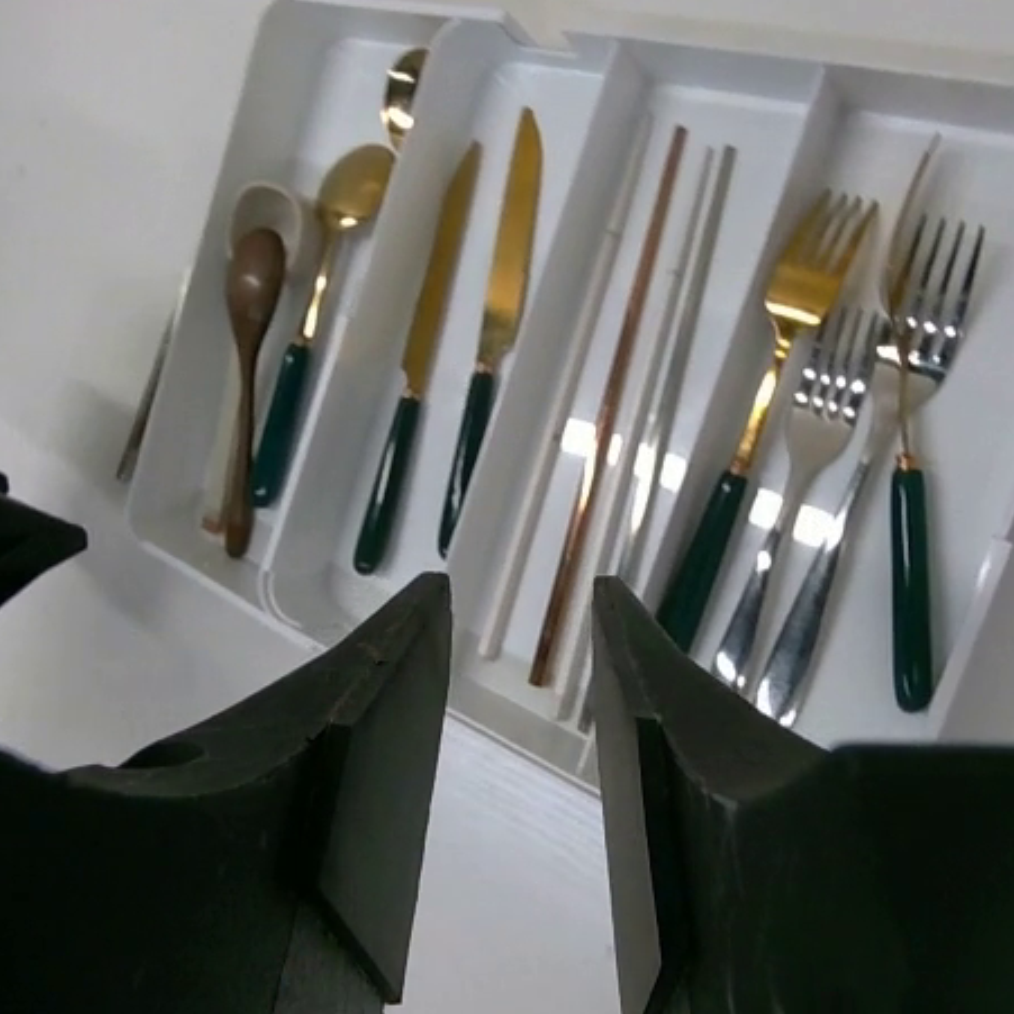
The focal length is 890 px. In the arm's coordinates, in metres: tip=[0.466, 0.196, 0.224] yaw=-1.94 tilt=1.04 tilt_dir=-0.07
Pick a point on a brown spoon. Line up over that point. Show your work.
Brown spoon: at (255, 268)
Going straight down, the gripper lands at: (784, 580)
Offset right in the picture ≈ -0.231 m
Offset up in the picture ≈ 0.143 m
Picture right, in the arm's axes = (cos(yaw), sin(yaw)) = (cos(-1.94), sin(-1.94)) = (-0.361, -0.933)
Picture up, in the arm's axes = (-sin(yaw), cos(yaw)) = (0.933, -0.361)
Move = offset right * picture right + offset up * picture up = -0.231 * (-0.361, -0.933) + 0.143 * (0.933, -0.361) = (0.217, 0.164) m
Goal = tip + move = (0.466, 0.196) + (0.217, 0.164) = (0.683, 0.360) m
Length of the move = sqrt(0.217^2 + 0.164^2) = 0.272 m
Lined up already (within 0.02 m)? 0.272 >= 0.02, so no
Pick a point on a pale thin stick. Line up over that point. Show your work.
Pale thin stick: at (515, 560)
Going straight down, the gripper lands at: (784, 580)
Offset right in the picture ≈ -0.109 m
Offset up in the picture ≈ 0.007 m
Picture right, in the arm's axes = (cos(yaw), sin(yaw)) = (cos(-1.94), sin(-1.94)) = (-0.361, -0.933)
Picture up, in the arm's axes = (-sin(yaw), cos(yaw)) = (0.933, -0.361)
Move = offset right * picture right + offset up * picture up = -0.109 * (-0.361, -0.933) + 0.007 * (0.933, -0.361) = (0.046, 0.099) m
Goal = tip + move = (0.466, 0.196) + (0.046, 0.099) = (0.512, 0.295) m
Length of the move = sqrt(0.046^2 + 0.099^2) = 0.109 m
Lined up already (within 0.02 m)? 0.109 >= 0.02, so no
